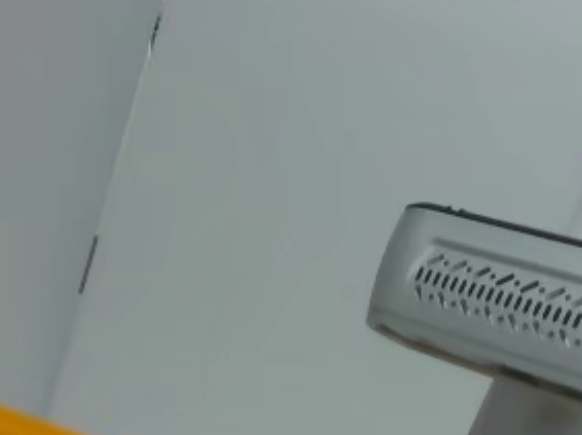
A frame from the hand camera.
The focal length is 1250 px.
(1) What depth would a depth sensor at the camera report for the surface at <147, 17> (centimetres)?
Solution: 90.3
(2) What's the distance between the surface at <234, 89> and the surface at <147, 17> (centimetres)?
Solution: 8.0
(3) Distance, the surface at <219, 130> to the surface at <463, 155> (centimetres)?
Solution: 17.1
(4) I want to know how far the surface at <157, 273> is from the surface at <195, 207>. I need it in centimetres.
Solution: 5.5
(5) Along the viewing direction, how far away is the surface at <157, 273> (centimetres)?
Solution: 91.0
(6) How far away does the surface at <463, 155> sit from the point where this was shot (centimetres)?
Solution: 86.5
(7) how far away is the surface at <195, 207> from the camera in this shot
I need it in centimetres.
Solution: 90.6
(8) what is distance of the surface at <219, 130> to the camera
I need it in centimetres.
Solution: 90.6
